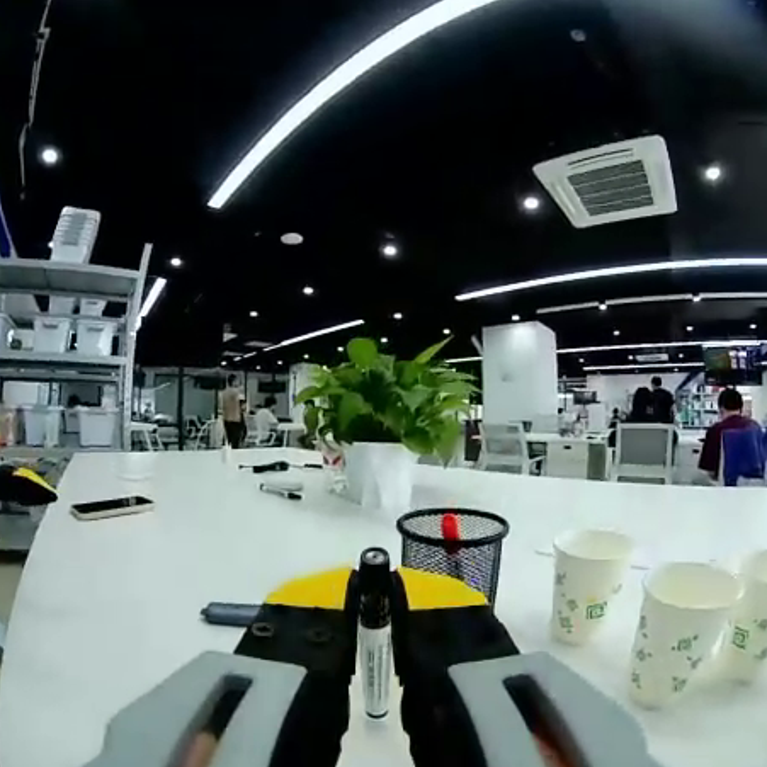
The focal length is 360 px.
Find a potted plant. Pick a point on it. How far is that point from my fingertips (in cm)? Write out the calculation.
Where the fingertips would meet: at (391, 554), depth ~ 12.8 cm
Potted plant: at (386, 409), depth ~ 65.2 cm
Ahead = object depth - fingertip depth = 65.2 - 12.8 = 52.4 cm
Right of the fingertips ~ 3.4 cm
Down from the fingertips ~ -5.5 cm
Straight-line distance = sqrt(ahead**2 + right**2 + down**2) = sqrt(52.4**2 + 3.4**2 + (-5.5)**2) = 52.8 cm
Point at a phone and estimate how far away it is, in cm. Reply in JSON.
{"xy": [133, 504], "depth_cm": 54.3}
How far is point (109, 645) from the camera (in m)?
0.178
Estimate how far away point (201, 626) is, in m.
0.240
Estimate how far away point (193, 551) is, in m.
0.404
